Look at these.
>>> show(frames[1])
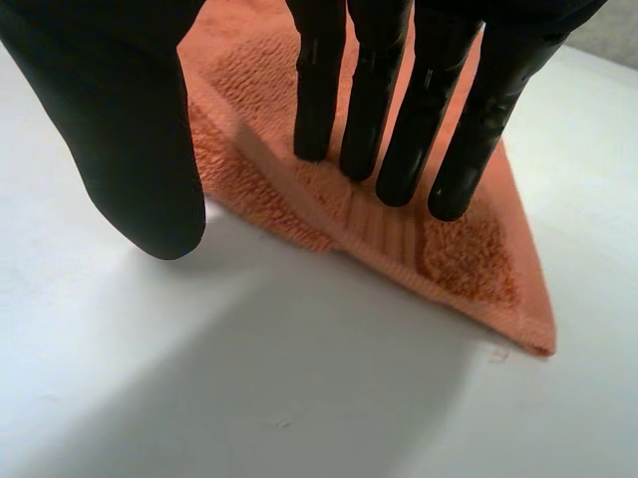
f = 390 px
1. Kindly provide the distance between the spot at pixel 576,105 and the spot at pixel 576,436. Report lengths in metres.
0.359
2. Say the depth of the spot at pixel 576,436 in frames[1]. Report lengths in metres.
0.192
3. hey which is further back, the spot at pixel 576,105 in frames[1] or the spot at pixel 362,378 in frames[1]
spot at pixel 576,105 in frames[1]
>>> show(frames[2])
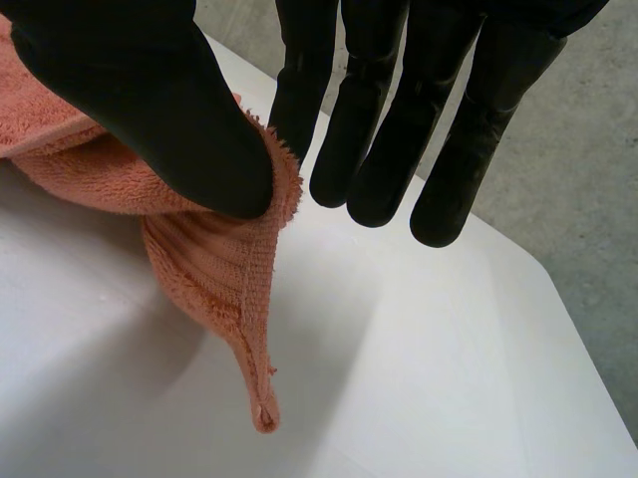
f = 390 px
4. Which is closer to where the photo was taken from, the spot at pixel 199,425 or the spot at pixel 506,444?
spot at pixel 199,425
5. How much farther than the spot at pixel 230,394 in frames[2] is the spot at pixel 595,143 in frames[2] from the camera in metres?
0.401
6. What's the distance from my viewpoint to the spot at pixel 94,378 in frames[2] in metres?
0.135
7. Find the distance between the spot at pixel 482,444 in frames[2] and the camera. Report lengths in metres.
0.225
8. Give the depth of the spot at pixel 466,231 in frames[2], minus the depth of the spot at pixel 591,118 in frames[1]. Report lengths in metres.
0.125
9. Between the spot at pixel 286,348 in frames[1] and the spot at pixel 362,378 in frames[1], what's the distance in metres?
0.039
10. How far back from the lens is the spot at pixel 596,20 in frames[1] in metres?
0.539
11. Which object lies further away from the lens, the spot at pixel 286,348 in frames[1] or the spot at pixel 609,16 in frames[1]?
spot at pixel 609,16 in frames[1]
